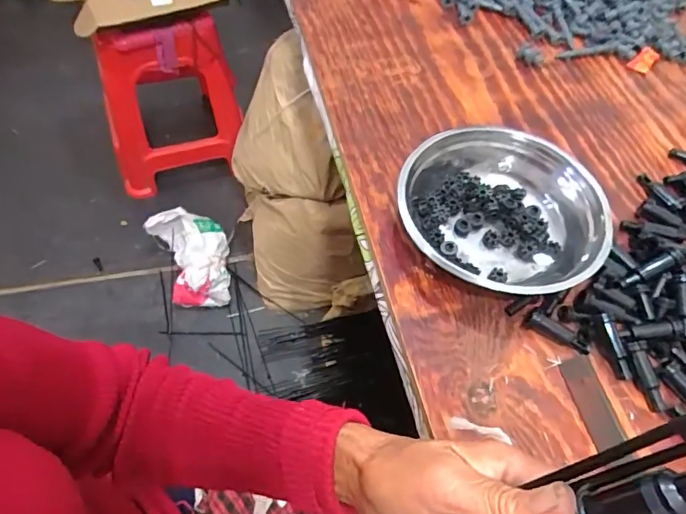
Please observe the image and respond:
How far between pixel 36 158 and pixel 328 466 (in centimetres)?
195.1

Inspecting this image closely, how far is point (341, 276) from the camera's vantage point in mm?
1172

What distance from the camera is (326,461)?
0.282m

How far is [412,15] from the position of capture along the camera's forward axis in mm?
827

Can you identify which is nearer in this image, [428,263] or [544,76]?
[428,263]

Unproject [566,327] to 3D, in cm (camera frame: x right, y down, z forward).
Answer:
(23.1, 7.3, 51.2)

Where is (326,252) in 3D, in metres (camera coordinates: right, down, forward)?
(-0.037, -0.009, 1.092)

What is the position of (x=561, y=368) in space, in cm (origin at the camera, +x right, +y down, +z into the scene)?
(21.8, 11.2, 49.5)

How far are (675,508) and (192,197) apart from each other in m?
1.651

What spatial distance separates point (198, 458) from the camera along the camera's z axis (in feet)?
1.043

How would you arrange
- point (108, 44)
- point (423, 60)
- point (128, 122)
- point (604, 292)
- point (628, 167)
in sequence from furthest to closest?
point (128, 122) → point (108, 44) → point (423, 60) → point (628, 167) → point (604, 292)

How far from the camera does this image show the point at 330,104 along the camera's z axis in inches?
26.99

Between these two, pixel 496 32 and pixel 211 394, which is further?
pixel 496 32

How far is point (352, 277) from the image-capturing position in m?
1.163

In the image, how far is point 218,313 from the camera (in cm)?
129.2

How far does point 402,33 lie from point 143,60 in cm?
69.7

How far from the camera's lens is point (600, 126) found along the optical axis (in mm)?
695

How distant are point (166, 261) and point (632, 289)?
3.986 feet

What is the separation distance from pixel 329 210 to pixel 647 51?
61.2 centimetres

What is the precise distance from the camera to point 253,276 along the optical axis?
1.346 meters

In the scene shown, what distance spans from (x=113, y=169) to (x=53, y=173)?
0.768ft

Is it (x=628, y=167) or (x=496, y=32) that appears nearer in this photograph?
(x=628, y=167)

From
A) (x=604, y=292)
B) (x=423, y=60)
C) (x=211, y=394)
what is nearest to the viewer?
(x=211, y=394)
